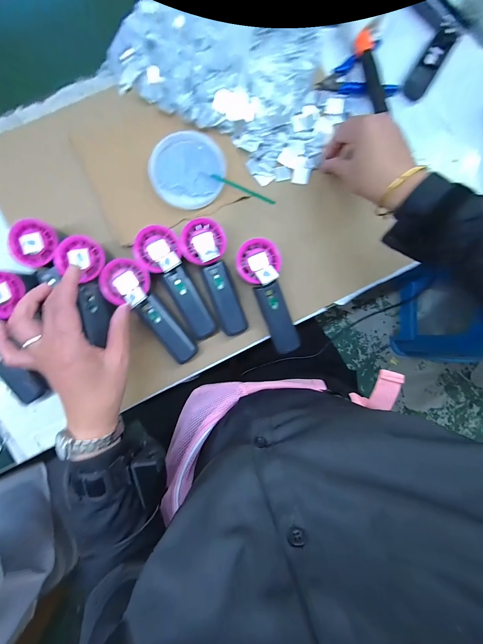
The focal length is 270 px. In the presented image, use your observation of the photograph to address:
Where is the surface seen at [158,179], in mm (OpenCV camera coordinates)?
(-114, -195, 375)

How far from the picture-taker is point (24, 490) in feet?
1.91

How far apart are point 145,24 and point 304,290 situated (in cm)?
45.3

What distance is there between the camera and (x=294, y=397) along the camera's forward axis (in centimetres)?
36.8

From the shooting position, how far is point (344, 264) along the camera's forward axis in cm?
50.2

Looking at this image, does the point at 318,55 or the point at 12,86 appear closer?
the point at 318,55

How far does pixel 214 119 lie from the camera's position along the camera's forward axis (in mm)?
377

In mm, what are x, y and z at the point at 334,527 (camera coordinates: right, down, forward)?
(58, 129, 171)

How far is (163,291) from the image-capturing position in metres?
0.38

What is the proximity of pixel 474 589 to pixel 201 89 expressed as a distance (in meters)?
0.53

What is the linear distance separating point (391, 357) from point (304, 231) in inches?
36.17

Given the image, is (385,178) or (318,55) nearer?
(385,178)

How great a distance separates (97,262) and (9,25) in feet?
1.44

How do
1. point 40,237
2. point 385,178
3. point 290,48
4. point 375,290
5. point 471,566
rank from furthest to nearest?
point 375,290 > point 290,48 > point 40,237 > point 385,178 > point 471,566

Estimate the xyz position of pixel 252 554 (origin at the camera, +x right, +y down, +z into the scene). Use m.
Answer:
(0.007, 0.147, 0.173)

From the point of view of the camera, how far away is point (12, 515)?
563mm

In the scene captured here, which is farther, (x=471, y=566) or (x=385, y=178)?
(x=385, y=178)

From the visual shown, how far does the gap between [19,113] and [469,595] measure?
0.64m

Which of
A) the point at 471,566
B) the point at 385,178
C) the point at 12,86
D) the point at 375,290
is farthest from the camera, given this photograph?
the point at 375,290

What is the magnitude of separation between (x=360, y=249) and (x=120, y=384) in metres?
0.43

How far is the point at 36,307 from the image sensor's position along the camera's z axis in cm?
28.3

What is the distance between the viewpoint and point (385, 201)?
30.8 cm

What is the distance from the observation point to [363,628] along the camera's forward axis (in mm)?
127
